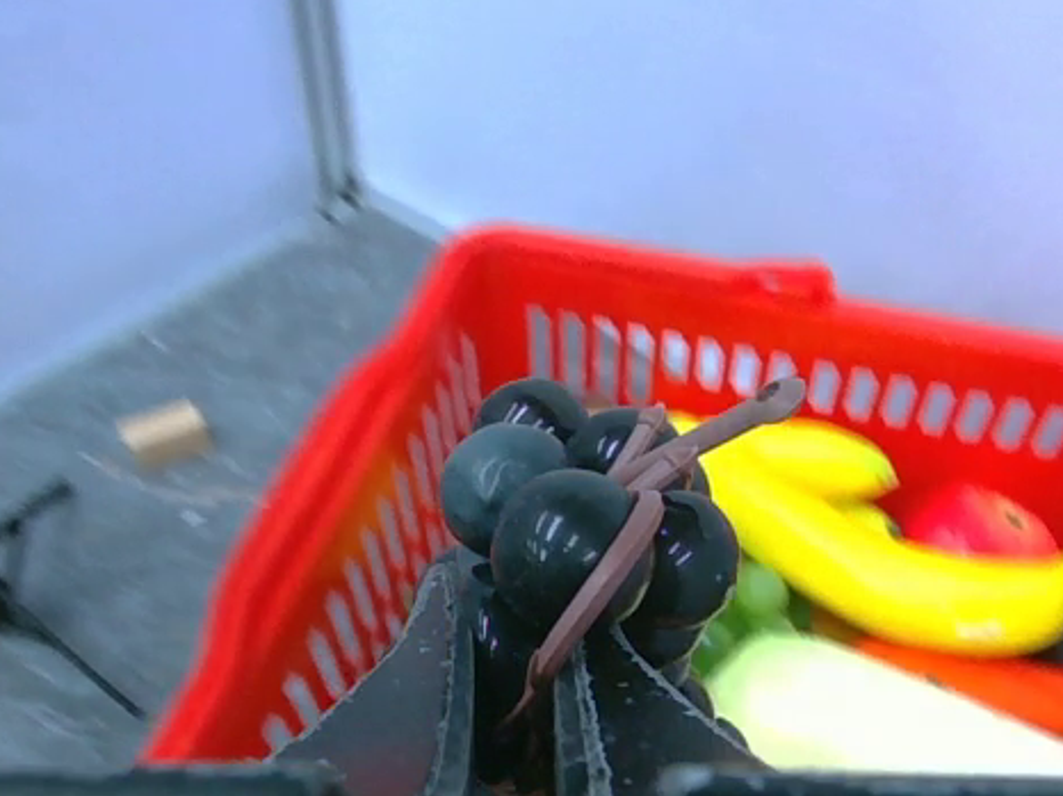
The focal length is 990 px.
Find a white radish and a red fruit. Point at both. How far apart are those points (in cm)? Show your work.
White radish: at (836, 712), depth ≈ 30.0 cm
Red fruit: at (961, 518), depth ≈ 39.8 cm
Offset in the image plane ≈ 9.8 cm
Depth offset = 39.8 − 30.0 = 9.8 cm
Total distance = √(offset in the image plane² + depth offset²) = √(9.8² + 9.8²) = 13.9 cm
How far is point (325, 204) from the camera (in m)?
0.92
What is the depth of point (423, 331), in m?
0.38
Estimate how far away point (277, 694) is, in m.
0.30
